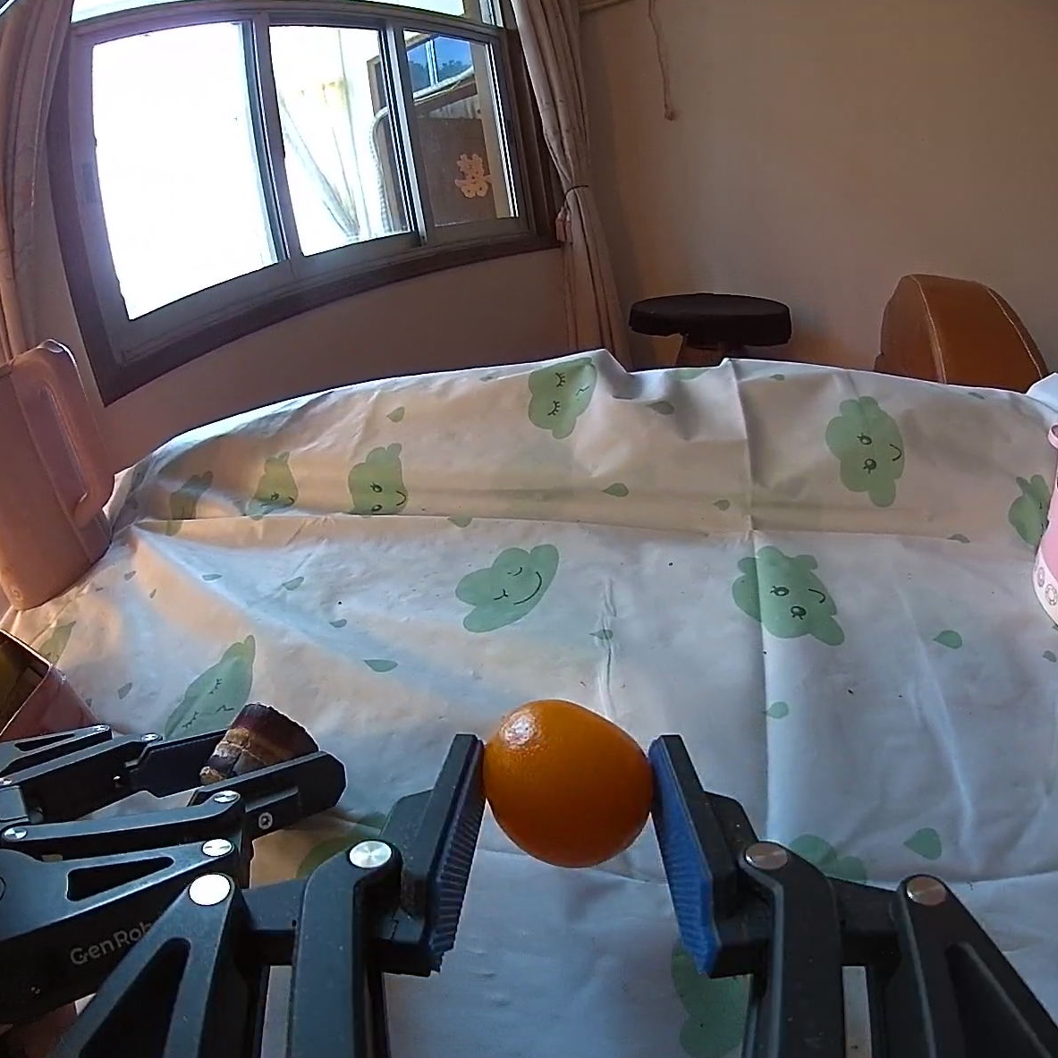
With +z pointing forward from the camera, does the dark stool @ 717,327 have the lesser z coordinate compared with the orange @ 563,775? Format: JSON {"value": "no"}
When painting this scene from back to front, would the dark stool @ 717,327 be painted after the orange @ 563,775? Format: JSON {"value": "no"}
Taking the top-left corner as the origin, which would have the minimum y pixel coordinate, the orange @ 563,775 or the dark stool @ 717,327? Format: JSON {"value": "the dark stool"}
